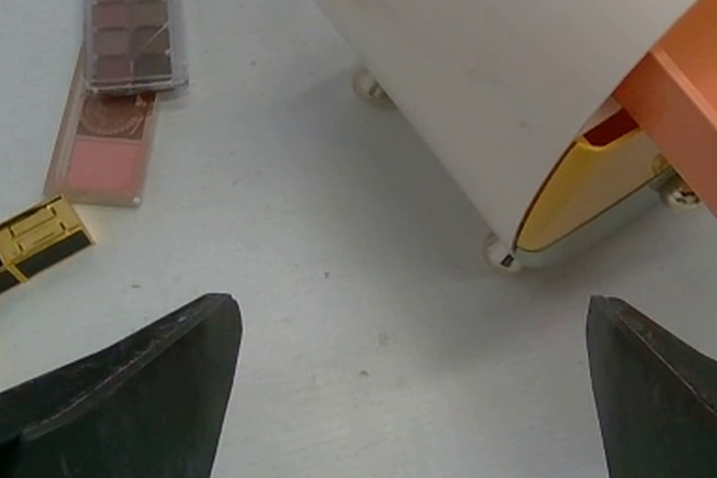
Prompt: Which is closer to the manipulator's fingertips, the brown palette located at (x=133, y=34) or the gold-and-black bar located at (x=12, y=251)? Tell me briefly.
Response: Looks like the gold-and-black bar.

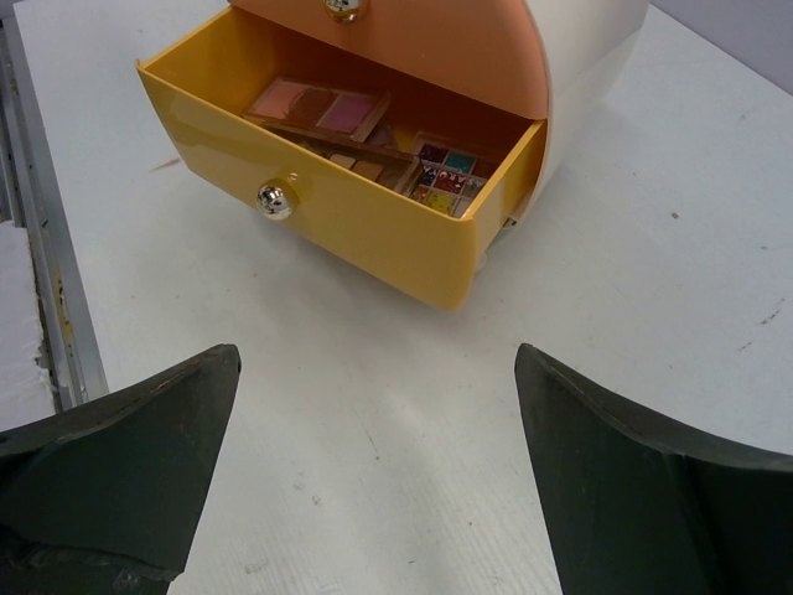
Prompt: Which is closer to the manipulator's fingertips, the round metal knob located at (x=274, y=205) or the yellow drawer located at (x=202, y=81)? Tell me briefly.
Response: Looks like the round metal knob.

